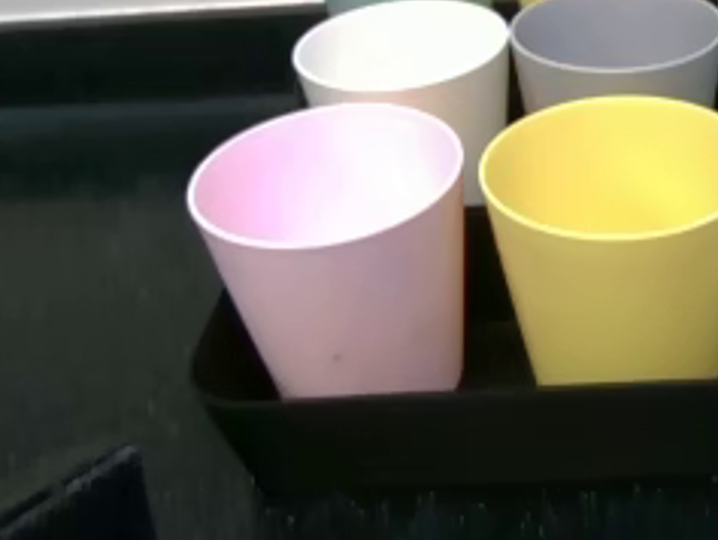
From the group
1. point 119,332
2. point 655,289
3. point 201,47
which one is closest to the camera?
point 655,289

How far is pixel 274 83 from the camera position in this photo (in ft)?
1.755

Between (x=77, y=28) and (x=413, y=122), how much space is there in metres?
0.299

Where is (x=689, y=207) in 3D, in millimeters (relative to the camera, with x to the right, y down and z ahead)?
(98, -18, 278)

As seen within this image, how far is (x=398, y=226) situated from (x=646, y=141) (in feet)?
0.267

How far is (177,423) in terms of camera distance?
347 mm

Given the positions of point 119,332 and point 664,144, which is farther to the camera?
point 119,332

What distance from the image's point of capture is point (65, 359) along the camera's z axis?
0.389 m

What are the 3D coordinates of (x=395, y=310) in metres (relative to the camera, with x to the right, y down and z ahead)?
(0.011, 0.011, 0.272)

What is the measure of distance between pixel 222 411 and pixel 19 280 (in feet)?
0.606

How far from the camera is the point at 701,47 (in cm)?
34.6

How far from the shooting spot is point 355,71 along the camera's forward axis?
0.367 metres

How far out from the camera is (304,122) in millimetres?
313

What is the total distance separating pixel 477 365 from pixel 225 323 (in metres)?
0.081

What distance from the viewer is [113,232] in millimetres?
459

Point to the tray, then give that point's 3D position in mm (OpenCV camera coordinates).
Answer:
(677, 429), at (88, 45, 264)

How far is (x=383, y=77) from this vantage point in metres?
0.367

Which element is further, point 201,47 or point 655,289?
point 201,47
